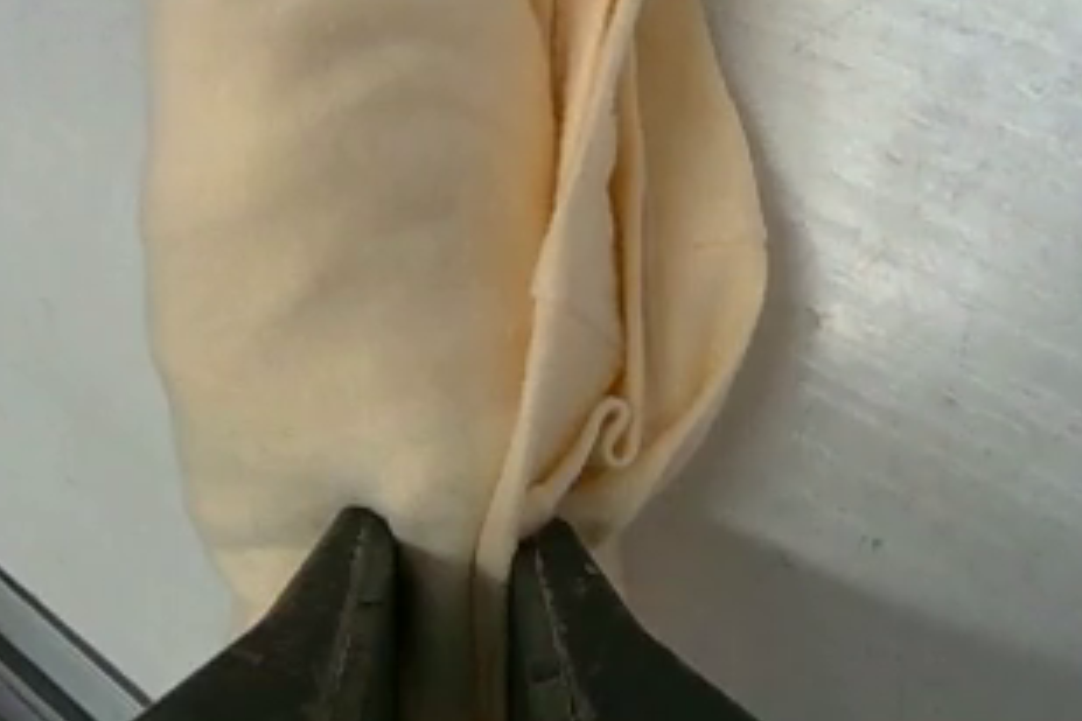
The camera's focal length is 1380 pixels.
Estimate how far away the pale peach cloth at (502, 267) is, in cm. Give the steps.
Actual size ≈ 6.4 cm
Edge pixels: (152, 267), (765, 267)
Apparent size = 765 - 152 = 613 px
Depth = focal length * actual size / apparent size = 1380 * 6.4 / 613 = 14.4 cm
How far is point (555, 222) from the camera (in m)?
0.139
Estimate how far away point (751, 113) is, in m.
0.150
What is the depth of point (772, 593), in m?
0.157
